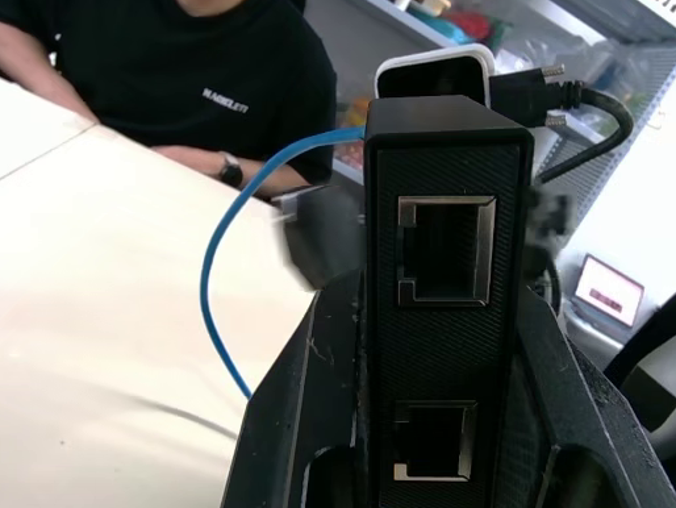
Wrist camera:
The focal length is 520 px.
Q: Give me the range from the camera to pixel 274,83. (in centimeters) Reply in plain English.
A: That's 86.7 cm.
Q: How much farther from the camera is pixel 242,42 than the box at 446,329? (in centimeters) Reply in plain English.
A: It's 77.5 cm deeper.
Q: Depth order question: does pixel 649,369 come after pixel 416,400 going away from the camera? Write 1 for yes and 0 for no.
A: 1
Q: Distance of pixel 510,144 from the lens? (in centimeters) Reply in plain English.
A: Pixel 510,144 sits about 6.4 cm away.
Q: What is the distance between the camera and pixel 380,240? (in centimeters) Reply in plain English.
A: Roughly 6.8 cm from the viewpoint.
